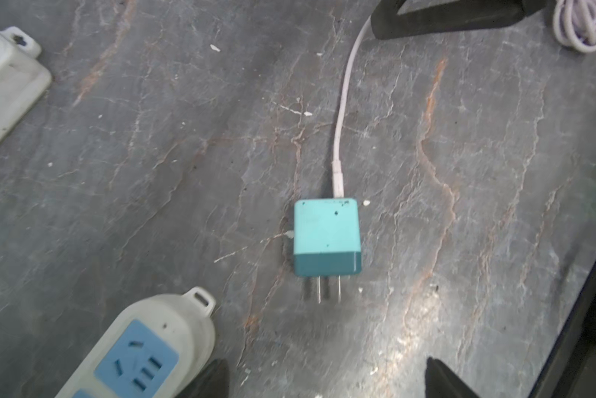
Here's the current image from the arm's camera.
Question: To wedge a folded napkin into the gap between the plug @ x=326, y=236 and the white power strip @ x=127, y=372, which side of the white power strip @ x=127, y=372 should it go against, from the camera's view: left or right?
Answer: right

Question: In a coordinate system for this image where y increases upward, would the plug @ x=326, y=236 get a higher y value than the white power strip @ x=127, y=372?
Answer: yes

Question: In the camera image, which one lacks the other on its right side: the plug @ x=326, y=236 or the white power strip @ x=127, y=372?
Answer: the plug

